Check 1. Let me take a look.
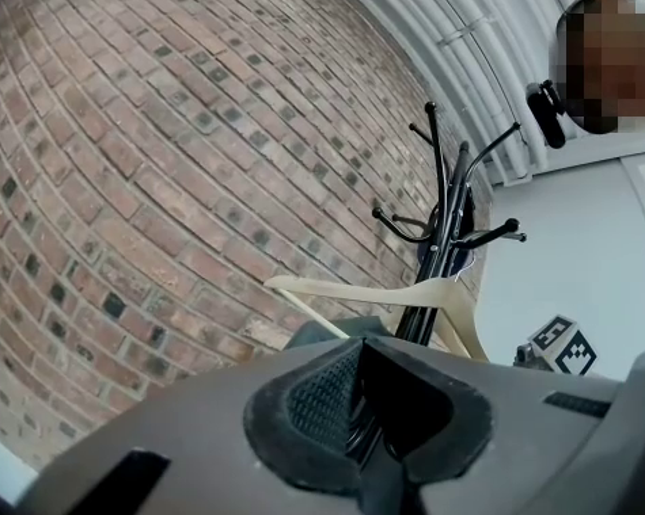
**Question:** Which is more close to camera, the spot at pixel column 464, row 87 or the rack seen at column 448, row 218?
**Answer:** rack seen at column 448, row 218

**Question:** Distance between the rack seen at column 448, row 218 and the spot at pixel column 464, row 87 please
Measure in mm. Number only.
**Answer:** 1127

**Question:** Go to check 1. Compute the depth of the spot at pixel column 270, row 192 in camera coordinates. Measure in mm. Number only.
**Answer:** 474

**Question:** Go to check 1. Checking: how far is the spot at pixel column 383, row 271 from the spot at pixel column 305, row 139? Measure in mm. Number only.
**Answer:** 464

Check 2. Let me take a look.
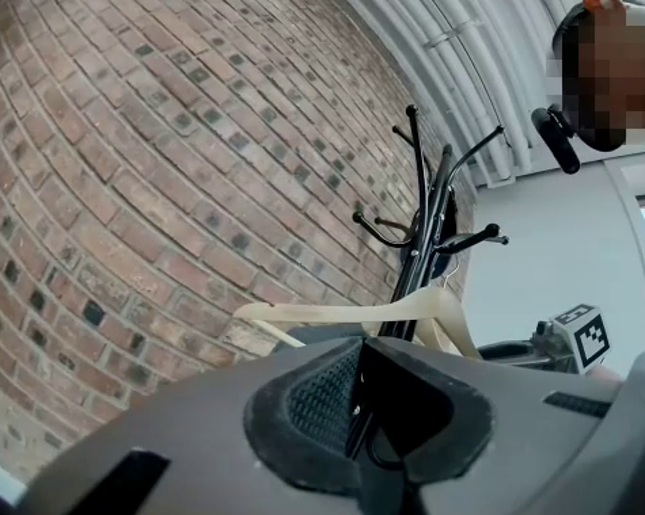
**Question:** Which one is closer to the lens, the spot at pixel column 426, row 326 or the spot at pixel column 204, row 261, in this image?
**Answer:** spot at pixel column 426, row 326

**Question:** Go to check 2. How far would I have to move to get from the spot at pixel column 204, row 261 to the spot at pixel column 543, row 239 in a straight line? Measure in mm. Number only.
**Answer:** 1668

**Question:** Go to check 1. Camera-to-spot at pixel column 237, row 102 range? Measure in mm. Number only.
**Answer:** 422

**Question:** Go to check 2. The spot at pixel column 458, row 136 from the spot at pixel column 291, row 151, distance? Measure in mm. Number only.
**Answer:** 1276

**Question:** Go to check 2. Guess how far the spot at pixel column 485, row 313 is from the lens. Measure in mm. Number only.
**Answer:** 937

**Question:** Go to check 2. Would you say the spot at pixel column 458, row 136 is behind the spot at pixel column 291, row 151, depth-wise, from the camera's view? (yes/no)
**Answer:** yes

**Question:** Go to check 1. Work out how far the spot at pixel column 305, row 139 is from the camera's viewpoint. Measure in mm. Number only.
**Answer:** 513

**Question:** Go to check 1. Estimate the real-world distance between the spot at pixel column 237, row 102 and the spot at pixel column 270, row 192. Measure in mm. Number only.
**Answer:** 253

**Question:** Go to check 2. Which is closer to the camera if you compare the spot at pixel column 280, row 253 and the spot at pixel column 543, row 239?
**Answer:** spot at pixel column 280, row 253

